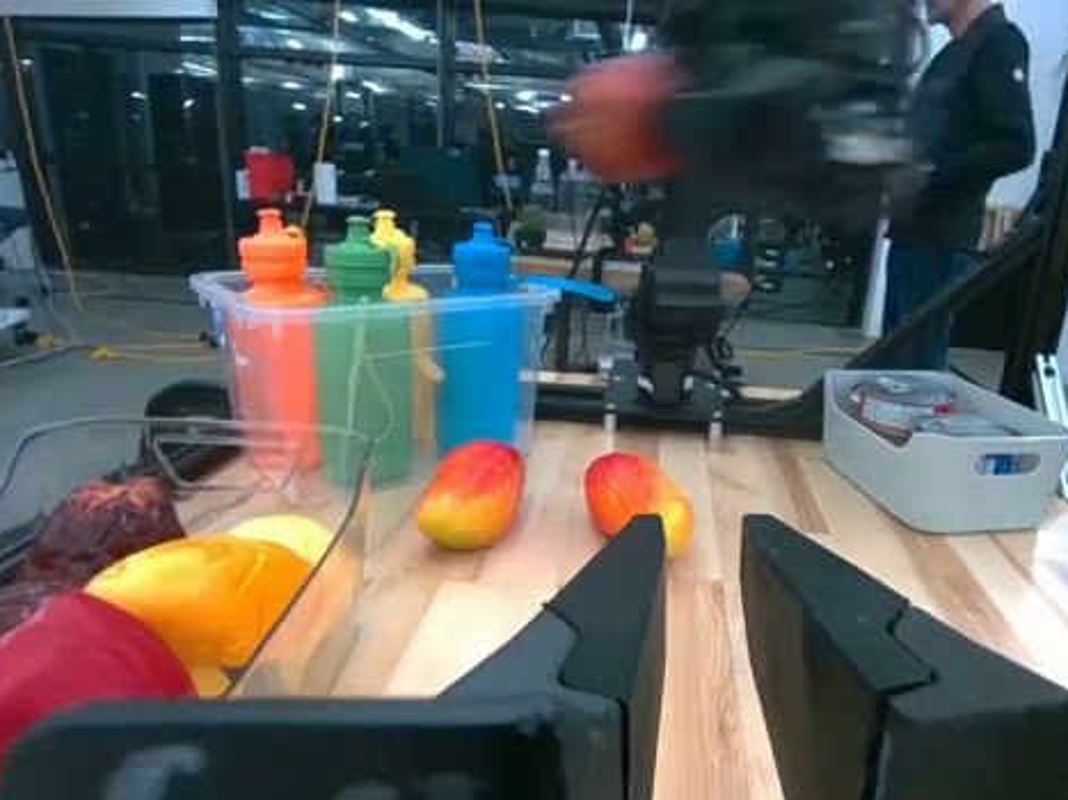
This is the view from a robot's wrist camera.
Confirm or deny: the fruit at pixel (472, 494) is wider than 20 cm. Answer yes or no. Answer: No
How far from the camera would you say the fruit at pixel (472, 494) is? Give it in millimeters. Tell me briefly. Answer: Seen from the camera, the fruit at pixel (472, 494) lies at a depth of 487 mm.
